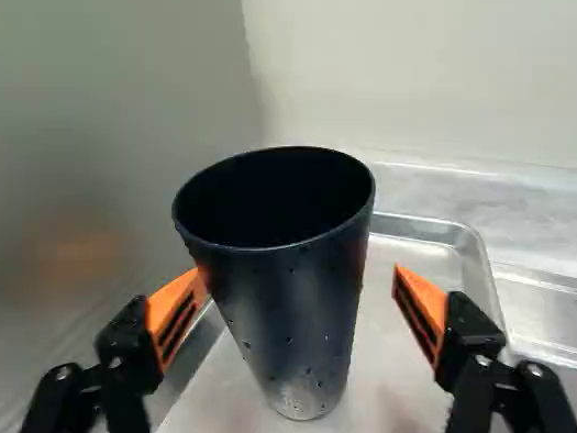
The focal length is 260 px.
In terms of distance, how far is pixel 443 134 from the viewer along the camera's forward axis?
0.910ft

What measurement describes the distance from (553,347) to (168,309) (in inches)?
11.63

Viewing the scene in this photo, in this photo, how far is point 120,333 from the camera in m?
0.093

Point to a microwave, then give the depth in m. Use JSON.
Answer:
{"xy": [77, 139], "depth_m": 0.146}

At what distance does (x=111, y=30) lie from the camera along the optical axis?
150 millimetres

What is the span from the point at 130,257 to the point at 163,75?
0.131m

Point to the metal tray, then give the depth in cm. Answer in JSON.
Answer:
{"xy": [434, 264], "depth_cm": 28.3}

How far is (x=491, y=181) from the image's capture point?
26.4cm

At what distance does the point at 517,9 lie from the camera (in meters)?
0.206

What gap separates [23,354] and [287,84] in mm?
324

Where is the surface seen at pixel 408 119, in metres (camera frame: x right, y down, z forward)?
(0.131, -0.106, 0.284)

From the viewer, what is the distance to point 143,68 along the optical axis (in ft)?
0.563

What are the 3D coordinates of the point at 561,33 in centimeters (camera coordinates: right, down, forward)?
(22.6, -15.2, 20.2)

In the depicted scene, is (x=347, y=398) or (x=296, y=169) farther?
(x=347, y=398)

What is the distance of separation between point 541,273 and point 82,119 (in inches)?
16.40

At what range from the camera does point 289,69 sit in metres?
0.306

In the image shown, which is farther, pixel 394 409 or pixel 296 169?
pixel 394 409

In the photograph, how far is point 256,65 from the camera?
0.318m

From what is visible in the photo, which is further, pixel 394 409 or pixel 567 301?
pixel 567 301
